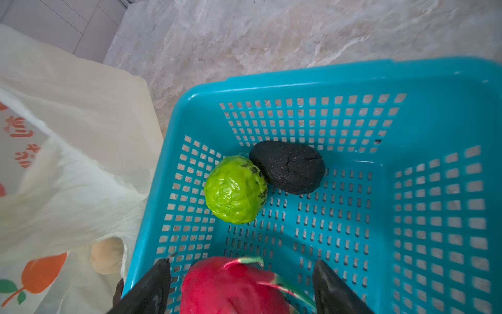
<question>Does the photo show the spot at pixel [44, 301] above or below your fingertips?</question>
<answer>below</answer>
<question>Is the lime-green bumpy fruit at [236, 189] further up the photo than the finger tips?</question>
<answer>yes</answer>
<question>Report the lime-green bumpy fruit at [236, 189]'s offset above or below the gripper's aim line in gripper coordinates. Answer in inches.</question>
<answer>down 0.8</answer>
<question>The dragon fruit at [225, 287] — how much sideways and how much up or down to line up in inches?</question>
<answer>left 0.7; down 3.0</answer>
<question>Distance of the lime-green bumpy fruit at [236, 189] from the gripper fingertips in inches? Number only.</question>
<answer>3.8</answer>
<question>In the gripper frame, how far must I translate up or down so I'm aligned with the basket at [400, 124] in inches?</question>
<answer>up 1.8</answer>
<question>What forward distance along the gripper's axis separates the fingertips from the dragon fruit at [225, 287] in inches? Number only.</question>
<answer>1.3</answer>
